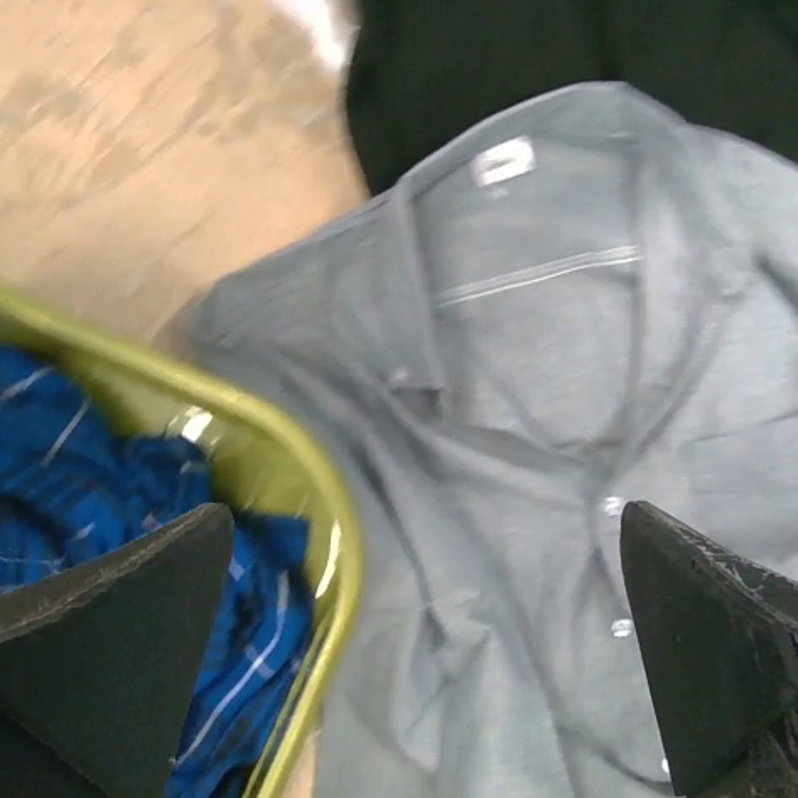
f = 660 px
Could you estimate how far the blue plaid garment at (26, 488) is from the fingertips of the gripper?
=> About 28.4 cm.
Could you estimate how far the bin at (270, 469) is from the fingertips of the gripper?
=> About 27.3 cm.
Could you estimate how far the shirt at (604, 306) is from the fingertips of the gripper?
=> About 28.7 cm.
